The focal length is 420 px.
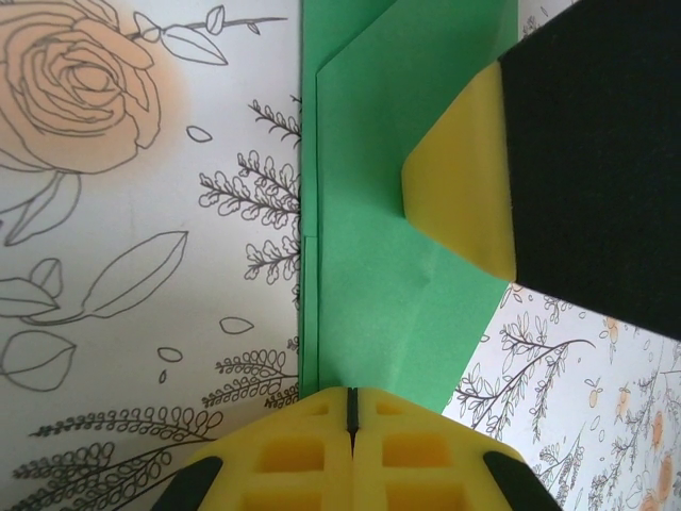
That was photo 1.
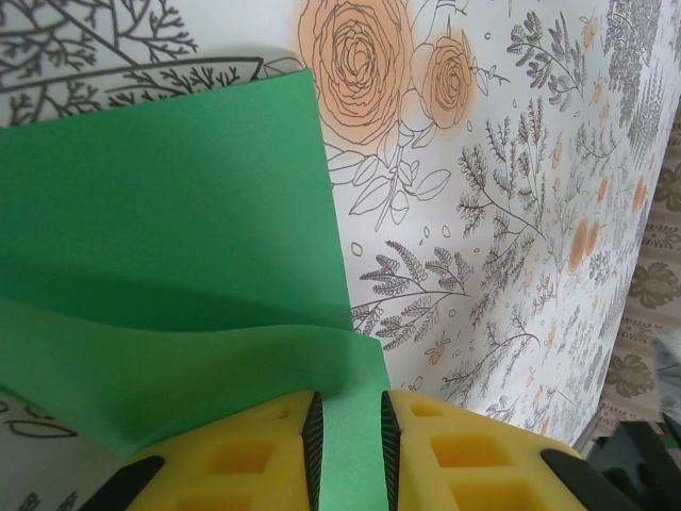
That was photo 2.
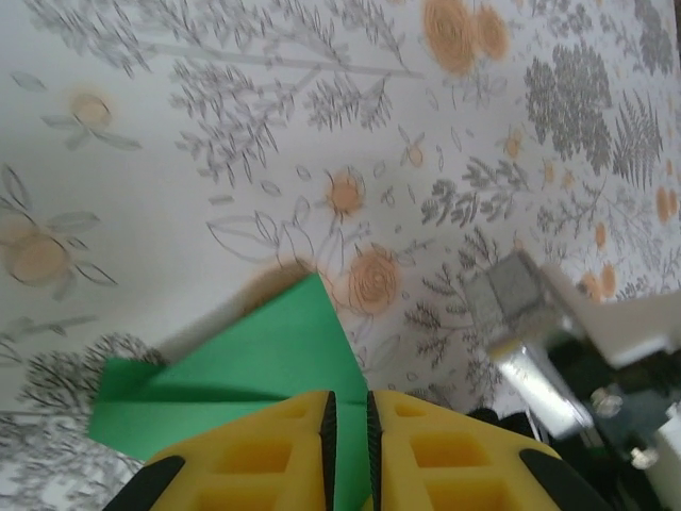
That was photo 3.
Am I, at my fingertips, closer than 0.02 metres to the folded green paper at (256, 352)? no
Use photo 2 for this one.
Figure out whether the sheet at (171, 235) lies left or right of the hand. left
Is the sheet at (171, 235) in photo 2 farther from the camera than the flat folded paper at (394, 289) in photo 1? no
